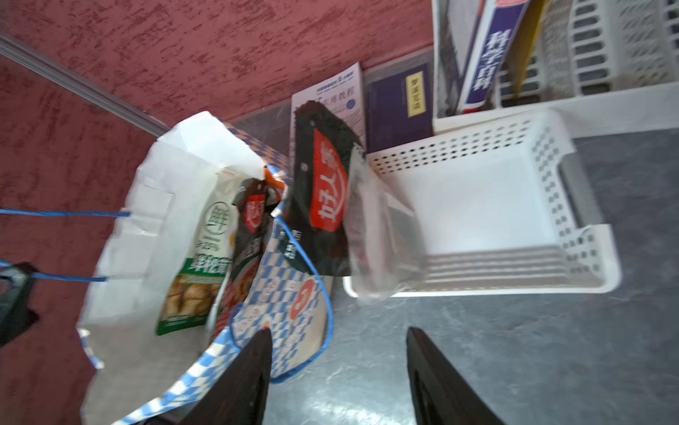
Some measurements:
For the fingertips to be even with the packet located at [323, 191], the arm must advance 16.0 cm.
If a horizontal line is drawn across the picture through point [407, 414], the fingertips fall above it.
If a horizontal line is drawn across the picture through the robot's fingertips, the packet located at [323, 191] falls above it.
